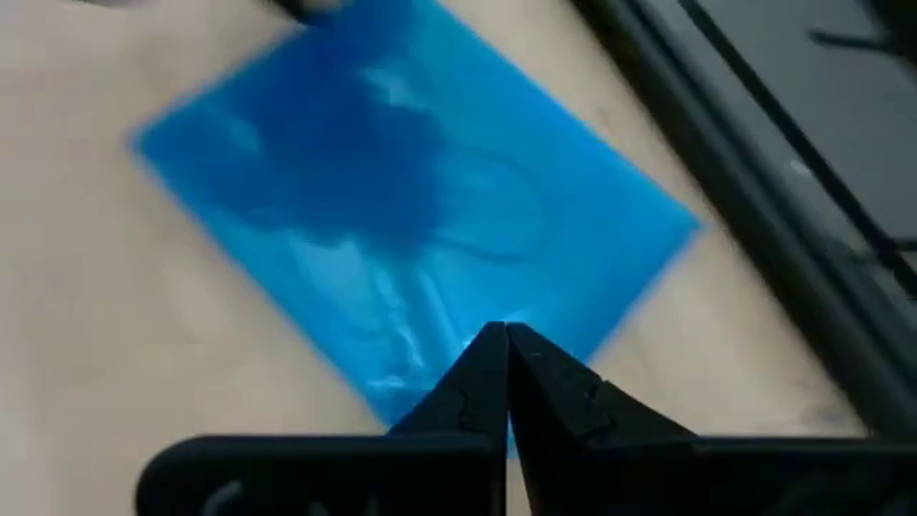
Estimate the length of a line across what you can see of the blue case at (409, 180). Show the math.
Real size ~ 17.1 cm
Opposite edges: (282, 43), (567, 350)
Size in the image = sqrt((567 - 282)**2 + (350 - 43)**2) = 419 px
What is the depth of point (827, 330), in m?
0.175
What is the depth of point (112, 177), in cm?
16.9
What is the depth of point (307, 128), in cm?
18.4
